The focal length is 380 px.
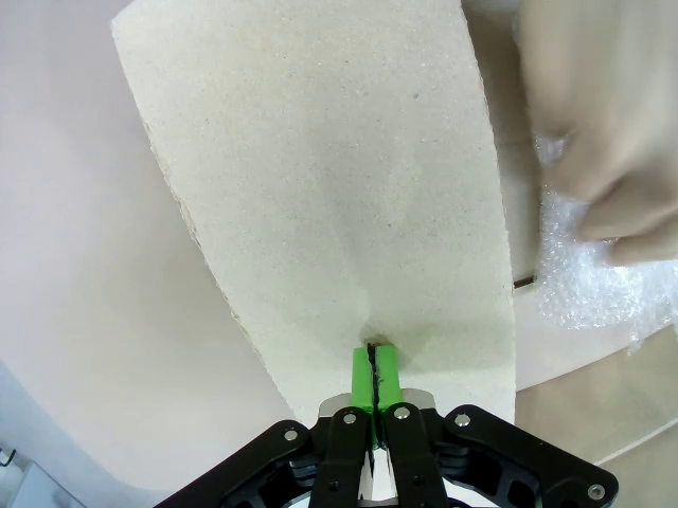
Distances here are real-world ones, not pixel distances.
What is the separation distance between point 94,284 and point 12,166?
0.119m

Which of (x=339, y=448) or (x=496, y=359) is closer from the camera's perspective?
(x=339, y=448)

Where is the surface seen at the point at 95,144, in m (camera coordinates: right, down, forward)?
(-0.157, -0.075, 0.208)

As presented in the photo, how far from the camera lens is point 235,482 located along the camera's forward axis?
0.263 feet

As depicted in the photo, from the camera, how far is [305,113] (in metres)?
0.115

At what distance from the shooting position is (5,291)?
268 mm

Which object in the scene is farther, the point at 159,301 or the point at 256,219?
the point at 159,301

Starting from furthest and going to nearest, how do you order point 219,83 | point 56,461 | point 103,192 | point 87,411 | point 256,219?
point 56,461, point 87,411, point 103,192, point 256,219, point 219,83

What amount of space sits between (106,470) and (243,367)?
0.343 m

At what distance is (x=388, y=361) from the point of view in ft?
0.455

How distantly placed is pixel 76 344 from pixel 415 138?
0.340 metres

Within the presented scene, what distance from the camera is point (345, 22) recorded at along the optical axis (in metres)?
0.099

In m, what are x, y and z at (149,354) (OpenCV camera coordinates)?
(-0.158, 0.080, 0.291)

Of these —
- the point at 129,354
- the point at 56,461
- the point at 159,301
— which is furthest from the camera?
the point at 56,461

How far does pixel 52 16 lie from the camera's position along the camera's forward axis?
0.163m

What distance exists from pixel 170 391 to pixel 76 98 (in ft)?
0.834

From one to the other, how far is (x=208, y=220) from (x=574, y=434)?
0.305 meters

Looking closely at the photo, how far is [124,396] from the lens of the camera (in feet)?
1.054

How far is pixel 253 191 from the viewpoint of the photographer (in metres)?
0.130

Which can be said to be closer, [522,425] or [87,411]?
[522,425]

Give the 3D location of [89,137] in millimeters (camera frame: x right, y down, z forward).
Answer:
(-162, -80, 205)

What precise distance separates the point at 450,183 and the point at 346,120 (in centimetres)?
3.9

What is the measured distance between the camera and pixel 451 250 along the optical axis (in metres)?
0.130
